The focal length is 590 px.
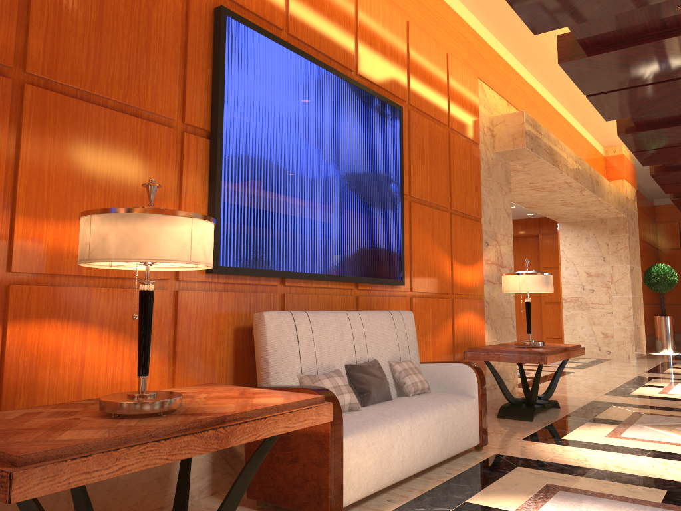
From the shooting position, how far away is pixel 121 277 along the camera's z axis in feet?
8.73

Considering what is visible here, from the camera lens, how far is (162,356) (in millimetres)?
2785

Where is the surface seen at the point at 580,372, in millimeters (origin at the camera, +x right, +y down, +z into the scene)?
(3581, 2106, 8803)

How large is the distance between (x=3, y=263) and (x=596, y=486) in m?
3.11

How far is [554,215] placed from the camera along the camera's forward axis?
11.4m

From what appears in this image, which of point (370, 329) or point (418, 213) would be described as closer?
point (370, 329)

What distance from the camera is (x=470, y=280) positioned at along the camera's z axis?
229 inches

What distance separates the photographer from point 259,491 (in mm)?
2797

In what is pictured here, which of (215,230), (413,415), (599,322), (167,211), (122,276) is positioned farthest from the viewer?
(599,322)

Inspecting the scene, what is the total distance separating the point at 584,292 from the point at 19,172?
11.5 m

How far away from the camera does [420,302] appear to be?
16.2 ft

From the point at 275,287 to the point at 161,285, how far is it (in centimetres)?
82

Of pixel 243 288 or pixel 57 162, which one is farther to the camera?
pixel 243 288

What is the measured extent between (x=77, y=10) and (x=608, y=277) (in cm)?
1127

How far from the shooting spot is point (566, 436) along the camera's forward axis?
4.45 m

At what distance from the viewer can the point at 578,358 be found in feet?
37.3

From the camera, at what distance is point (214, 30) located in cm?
320

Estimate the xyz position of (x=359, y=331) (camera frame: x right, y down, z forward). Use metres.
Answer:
(0.12, 0.61, 3.65)

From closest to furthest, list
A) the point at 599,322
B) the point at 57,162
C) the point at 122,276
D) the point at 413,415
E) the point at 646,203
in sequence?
the point at 57,162 < the point at 122,276 < the point at 413,415 < the point at 599,322 < the point at 646,203

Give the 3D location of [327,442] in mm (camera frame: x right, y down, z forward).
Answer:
(-57, 927, 2599)

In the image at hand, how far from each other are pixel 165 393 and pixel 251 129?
1.71 m

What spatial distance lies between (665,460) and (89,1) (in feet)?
13.7
